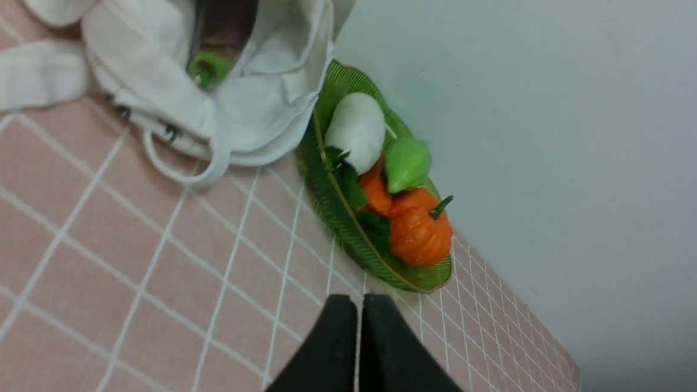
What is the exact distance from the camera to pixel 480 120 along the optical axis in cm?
61.9

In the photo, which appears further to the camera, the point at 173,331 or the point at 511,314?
the point at 511,314

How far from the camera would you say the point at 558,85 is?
1.892 ft

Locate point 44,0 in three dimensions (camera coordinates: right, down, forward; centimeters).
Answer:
(-15.3, -9.9, 27.4)

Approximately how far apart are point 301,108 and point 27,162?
17.8cm

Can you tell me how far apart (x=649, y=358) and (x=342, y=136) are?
2.227ft

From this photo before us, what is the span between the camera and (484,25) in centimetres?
55.0

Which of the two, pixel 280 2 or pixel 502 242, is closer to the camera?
pixel 280 2

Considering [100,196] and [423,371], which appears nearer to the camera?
[423,371]

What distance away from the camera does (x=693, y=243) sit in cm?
68.1

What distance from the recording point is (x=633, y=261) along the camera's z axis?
71.7 cm

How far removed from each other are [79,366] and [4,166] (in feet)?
0.302

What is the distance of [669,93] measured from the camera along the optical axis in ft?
1.841

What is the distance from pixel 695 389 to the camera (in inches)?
34.24

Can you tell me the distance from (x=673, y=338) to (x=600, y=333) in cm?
10.2

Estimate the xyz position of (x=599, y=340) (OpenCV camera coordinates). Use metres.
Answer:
(0.385, 0.223, 0.833)

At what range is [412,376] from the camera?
82mm

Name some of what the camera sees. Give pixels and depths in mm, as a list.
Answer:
- bag (252, 97): 384 mm
